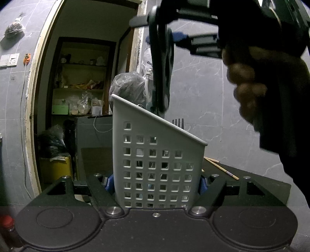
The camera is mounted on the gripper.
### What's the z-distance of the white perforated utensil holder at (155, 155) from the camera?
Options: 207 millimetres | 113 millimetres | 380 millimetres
113 millimetres

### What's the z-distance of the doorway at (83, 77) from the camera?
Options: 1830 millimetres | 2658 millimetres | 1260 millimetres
1830 millimetres

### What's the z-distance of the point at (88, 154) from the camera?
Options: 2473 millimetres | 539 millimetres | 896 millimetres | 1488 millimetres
539 millimetres

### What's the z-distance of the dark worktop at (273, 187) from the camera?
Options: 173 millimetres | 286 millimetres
286 millimetres

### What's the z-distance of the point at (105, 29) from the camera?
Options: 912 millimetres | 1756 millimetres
1756 millimetres

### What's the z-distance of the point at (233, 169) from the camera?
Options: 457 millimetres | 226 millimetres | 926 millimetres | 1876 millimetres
457 millimetres

